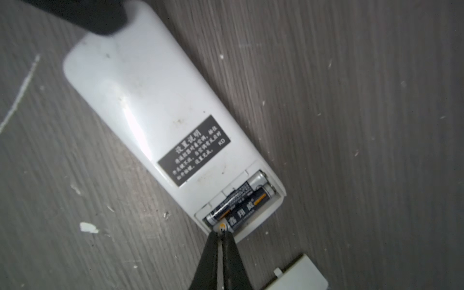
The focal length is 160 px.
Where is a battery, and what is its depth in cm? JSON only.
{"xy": [255, 182], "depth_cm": 9.8}
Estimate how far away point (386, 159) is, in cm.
11.9
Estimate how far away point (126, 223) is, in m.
0.105
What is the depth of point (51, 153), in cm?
9.5
